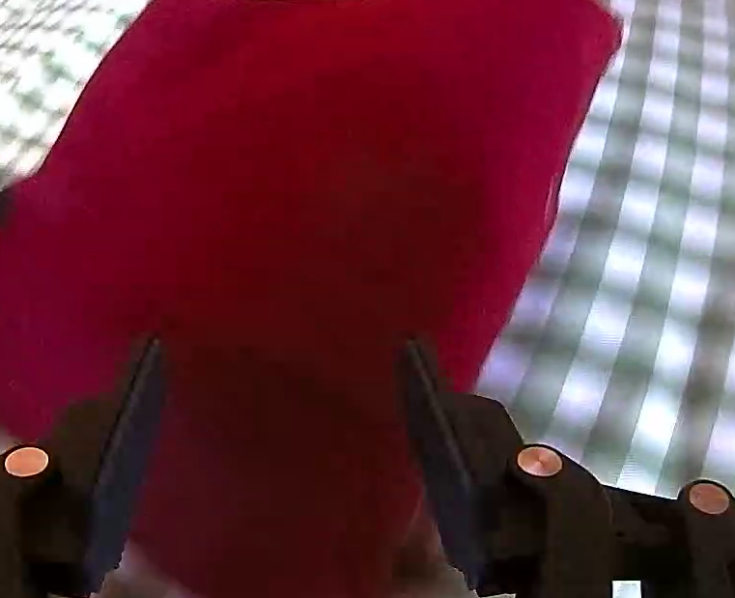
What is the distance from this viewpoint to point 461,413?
97 mm

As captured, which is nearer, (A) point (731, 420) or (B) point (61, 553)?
(B) point (61, 553)

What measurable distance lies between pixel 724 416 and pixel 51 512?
8.16 inches

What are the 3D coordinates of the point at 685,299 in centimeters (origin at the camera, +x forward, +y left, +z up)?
(21.3, -12.5, -0.4)

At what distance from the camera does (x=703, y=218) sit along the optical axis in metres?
0.229

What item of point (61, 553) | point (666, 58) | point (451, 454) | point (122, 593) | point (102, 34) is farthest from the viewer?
point (102, 34)

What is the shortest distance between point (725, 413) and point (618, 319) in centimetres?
5.7

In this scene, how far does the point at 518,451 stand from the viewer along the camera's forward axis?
0.087m

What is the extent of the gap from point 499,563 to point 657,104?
26.5 centimetres

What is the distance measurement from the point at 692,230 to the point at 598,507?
19.5cm

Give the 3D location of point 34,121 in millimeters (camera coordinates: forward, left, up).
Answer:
(348, 224, 116)

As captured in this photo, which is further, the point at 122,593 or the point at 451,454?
the point at 122,593

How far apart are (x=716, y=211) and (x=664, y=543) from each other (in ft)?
0.665

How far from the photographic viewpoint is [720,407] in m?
0.189

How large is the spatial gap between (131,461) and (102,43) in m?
0.393

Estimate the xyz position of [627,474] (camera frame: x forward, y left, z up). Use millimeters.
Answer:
(184, -88, -61)

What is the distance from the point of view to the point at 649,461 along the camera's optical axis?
0.185m

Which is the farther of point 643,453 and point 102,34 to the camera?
point 102,34

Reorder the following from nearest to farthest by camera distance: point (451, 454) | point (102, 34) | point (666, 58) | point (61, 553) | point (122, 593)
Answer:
point (61, 553) → point (451, 454) → point (122, 593) → point (666, 58) → point (102, 34)

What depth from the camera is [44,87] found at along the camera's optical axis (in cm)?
36.7

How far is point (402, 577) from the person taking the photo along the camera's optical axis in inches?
7.04

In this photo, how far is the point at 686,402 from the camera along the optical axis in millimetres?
193

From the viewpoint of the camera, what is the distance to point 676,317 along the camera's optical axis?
21.0 centimetres
